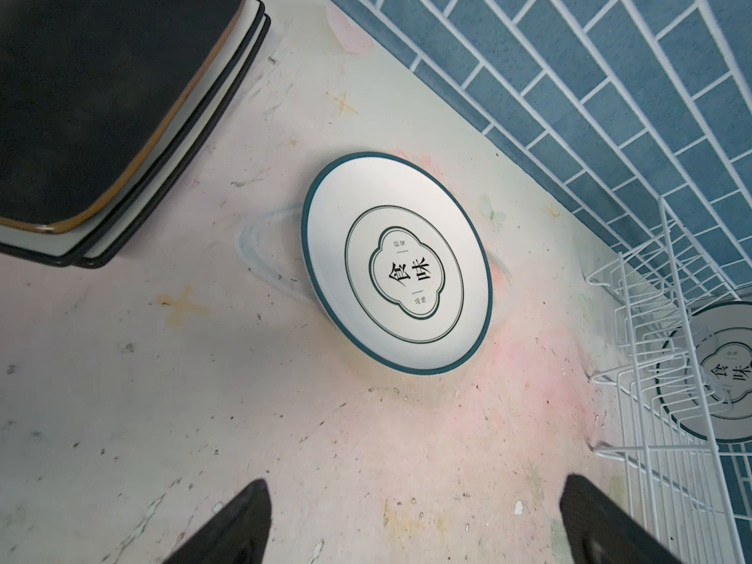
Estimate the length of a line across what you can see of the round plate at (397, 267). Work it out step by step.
Actual size ≈ 17.9 cm
Opposite edges: (335, 161), (457, 365)
Apparent size = sqrt((457 - 335)^2 + (365 - 161)^2) = 238 px
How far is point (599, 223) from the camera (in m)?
0.56
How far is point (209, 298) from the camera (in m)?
0.18
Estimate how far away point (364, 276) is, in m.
0.25
